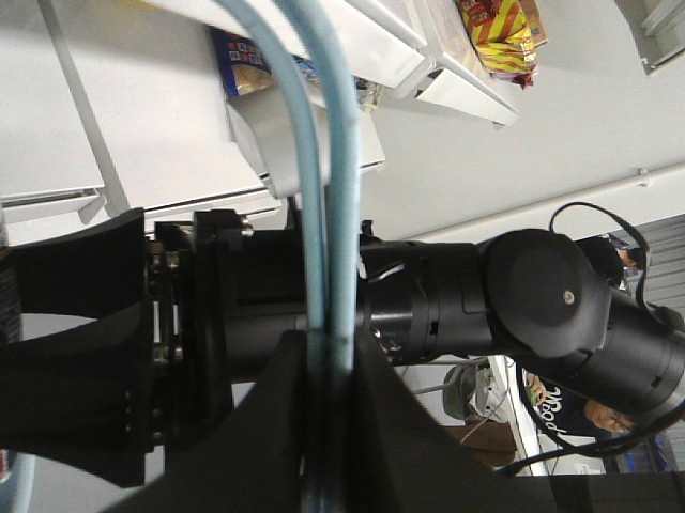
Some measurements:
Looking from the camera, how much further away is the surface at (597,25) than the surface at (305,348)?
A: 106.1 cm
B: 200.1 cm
A

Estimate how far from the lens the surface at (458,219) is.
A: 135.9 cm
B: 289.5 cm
A

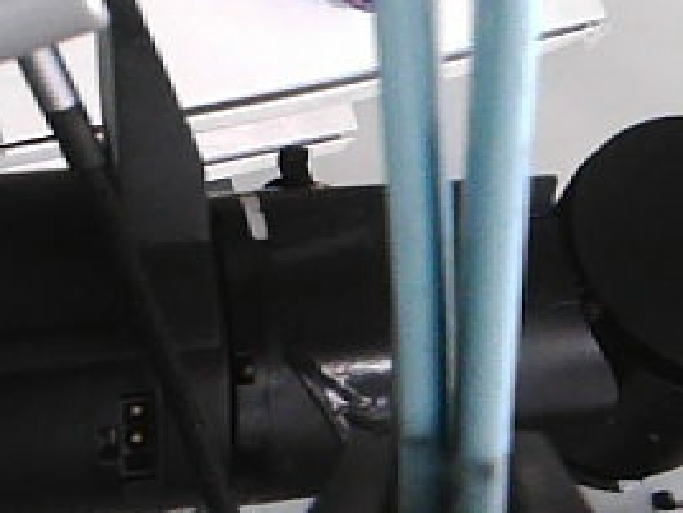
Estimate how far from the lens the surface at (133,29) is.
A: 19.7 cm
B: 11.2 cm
A

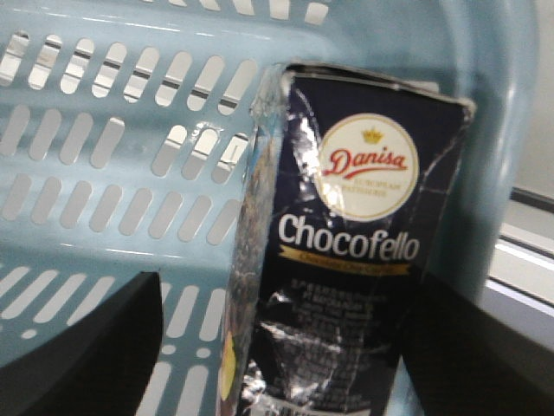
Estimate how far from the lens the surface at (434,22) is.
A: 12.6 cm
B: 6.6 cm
A

